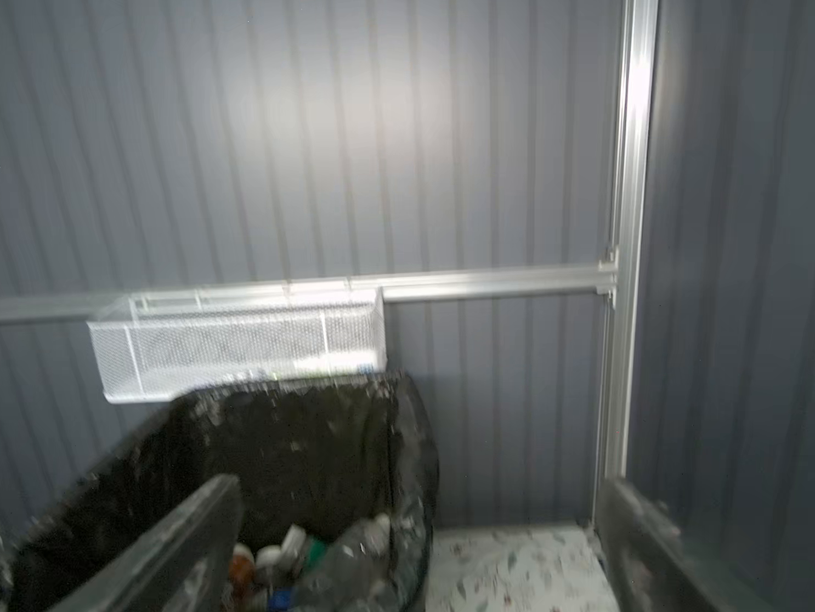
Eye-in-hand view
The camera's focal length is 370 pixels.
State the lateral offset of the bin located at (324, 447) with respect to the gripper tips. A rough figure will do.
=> 12cm left
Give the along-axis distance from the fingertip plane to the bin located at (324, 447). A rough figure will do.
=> 28cm
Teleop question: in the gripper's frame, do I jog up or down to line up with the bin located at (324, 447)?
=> down
